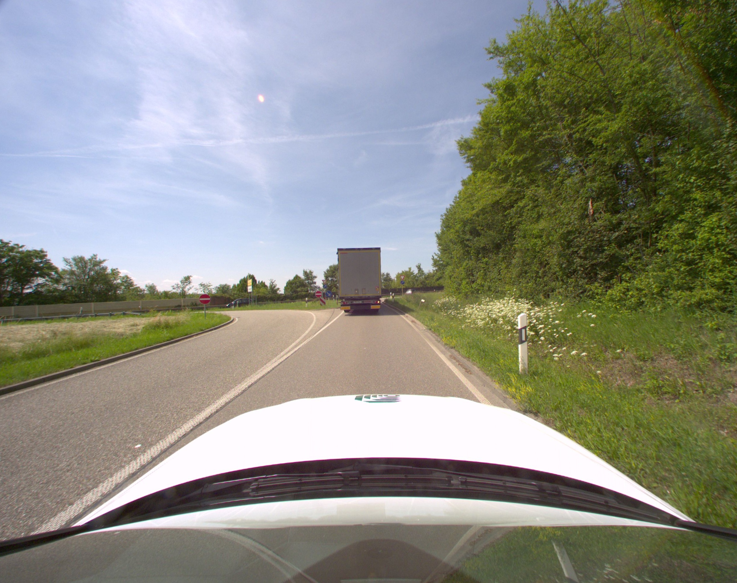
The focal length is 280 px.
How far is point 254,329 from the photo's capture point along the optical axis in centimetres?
1215

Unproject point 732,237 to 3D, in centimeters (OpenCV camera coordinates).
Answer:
(586, -85, 451)

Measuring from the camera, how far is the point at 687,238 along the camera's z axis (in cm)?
534

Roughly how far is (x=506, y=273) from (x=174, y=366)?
13.1 metres

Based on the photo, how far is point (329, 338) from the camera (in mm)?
9063

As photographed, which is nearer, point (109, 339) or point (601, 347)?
point (601, 347)

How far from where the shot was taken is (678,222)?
541cm

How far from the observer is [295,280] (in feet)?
243

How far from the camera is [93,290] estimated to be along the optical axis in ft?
136

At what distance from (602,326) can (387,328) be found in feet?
22.7

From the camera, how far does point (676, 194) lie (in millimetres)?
5524

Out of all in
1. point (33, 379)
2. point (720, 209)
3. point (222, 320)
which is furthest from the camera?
point (222, 320)

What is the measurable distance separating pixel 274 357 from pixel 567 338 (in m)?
6.84

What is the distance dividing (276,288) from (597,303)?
200 feet

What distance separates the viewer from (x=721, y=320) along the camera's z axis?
14.3 ft

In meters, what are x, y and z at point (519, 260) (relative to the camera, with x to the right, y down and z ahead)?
(6.17, -1.24, 11.66)

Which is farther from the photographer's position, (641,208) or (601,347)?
(641,208)

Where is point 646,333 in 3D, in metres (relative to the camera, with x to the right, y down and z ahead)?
(4.96, 0.78, 5.01)

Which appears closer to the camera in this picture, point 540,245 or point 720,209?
point 720,209

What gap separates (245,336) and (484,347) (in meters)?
8.20

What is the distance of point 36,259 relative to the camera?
3680 centimetres

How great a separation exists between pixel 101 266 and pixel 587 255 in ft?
204

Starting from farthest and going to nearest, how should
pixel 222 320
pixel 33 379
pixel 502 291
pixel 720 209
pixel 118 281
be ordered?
pixel 118 281, pixel 222 320, pixel 502 291, pixel 33 379, pixel 720 209
